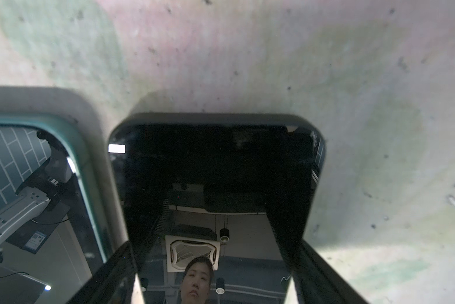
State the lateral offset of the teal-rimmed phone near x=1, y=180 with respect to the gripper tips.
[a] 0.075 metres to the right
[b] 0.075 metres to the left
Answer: b
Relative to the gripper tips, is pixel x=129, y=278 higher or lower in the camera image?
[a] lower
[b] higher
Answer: a
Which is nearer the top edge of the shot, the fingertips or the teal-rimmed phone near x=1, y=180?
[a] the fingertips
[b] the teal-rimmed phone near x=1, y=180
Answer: b
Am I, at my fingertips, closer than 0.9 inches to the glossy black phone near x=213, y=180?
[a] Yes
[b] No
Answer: b
